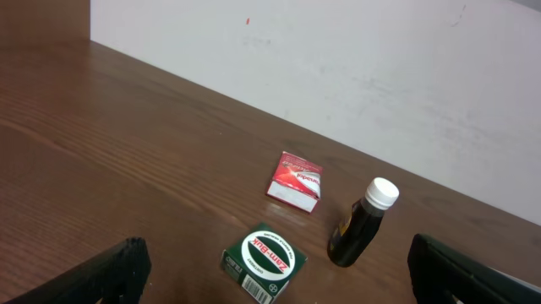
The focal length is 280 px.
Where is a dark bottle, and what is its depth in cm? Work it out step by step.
Position in the image: (353, 233)
Opposite edges: (351, 214), (376, 232)
Size in pixels = √((376 - 351)² + (232 - 214)²) = 31 px
True size ≈ 3.3 cm
Distance from the camera = focal length · true size / size in pixels = 280 · 3.3 / 31 = 29.8 cm
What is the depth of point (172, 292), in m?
0.23
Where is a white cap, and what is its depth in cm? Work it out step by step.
Position in the image: (382, 190)
Opposite edges: (369, 185), (393, 202)
Size in pixels = √((393 - 369)² + (202 - 185)²) = 29 px
True size ≈ 2.9 cm
Distance from the camera = focal length · true size / size in pixels = 280 · 2.9 / 29 = 28.0 cm
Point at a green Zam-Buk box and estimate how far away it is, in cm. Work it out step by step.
Position in the image: (262, 261)
Opposite edges: (240, 241), (287, 283)
Size in pixels = √((287 - 240)² + (283 - 241)²) = 63 px
True size ≈ 5.9 cm
Distance from the camera = focal length · true size / size in pixels = 280 · 5.9 / 63 = 26.2 cm
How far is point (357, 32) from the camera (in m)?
0.50
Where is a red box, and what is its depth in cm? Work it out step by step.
Position in the image: (293, 187)
Opposite edges: (275, 173), (319, 191)
Size in pixels = √((319 - 275)² + (191 - 173)²) = 48 px
True size ≈ 6.5 cm
Distance from the camera = focal length · true size / size in pixels = 280 · 6.5 / 48 = 37.9 cm
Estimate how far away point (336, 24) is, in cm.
49.7
